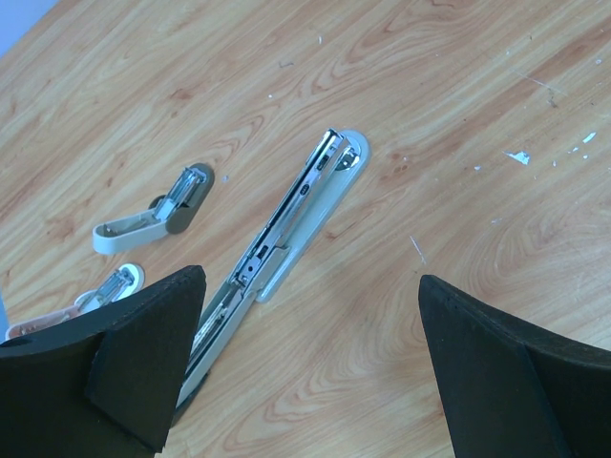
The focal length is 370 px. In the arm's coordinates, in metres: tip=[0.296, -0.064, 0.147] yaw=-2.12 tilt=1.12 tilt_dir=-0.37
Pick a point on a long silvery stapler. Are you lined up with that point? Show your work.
Long silvery stapler: at (340, 157)
Where the gripper would land if lowered vertically: (375, 295)
Gap right in the picture ≈ -0.020 m
Gap up in the picture ≈ 0.100 m
Picture right, in the arm's axes = (cos(yaw), sin(yaw)) = (cos(-2.12), sin(-2.12)) = (-0.522, -0.853)
Picture up, in the arm's axes = (-sin(yaw), cos(yaw)) = (0.853, -0.522)
Move = gap right * picture right + gap up * picture up = -0.020 * (-0.522, -0.853) + 0.100 * (0.853, -0.522) = (0.096, -0.035) m
Goal = tip + move = (0.296, -0.064) + (0.096, -0.035) = (0.392, -0.099) m
Distance to move = sqrt(0.096^2 + (-0.035)^2) = 0.102 m
Lined up (within 0.02 m)? 0.102 >= 0.02, so no
